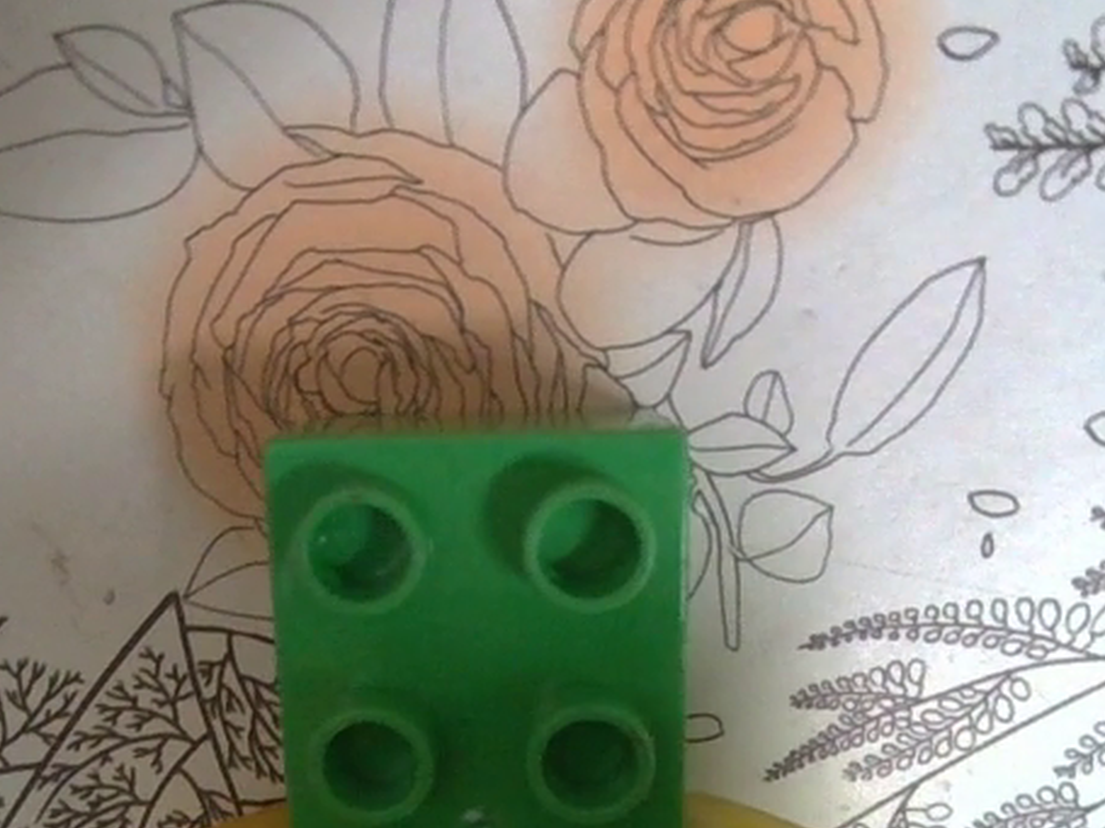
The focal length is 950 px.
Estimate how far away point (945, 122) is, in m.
0.082
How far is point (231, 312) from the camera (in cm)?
8.7
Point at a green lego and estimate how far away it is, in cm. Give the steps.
Position in the image: (482, 583)
Edge pixels: (287, 753), (681, 753)
Apparent size = 681 - 287 = 394 px
True size ≈ 3.0 cm
Depth = focal length · true size / apparent size = 950 · 3.0 / 394 = 7.2 cm
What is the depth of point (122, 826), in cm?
9.7
